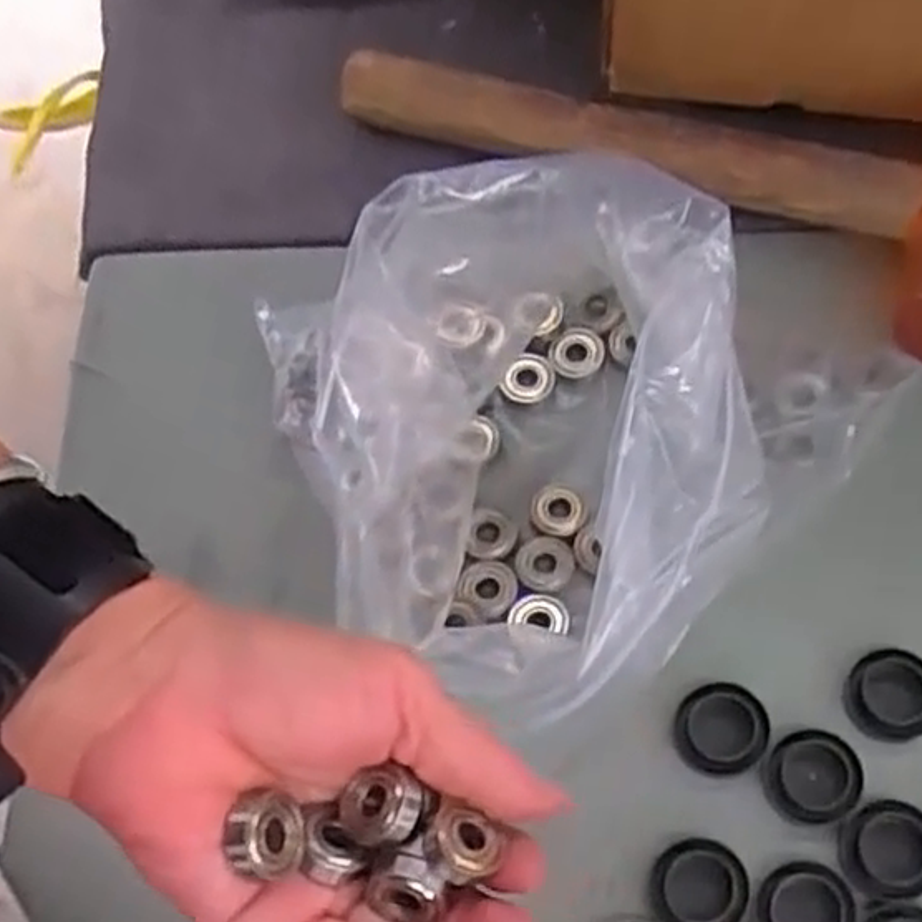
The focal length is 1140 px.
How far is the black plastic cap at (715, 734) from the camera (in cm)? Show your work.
Opposite edges: (672, 728), (770, 728)
Actual size ≈ 3.4 cm
Size in pixels = 770 - 672 = 98 px
Distance from the camera = focal length × actual size / size in pixels = 1140 × 3.4 / 98 = 39.6 cm
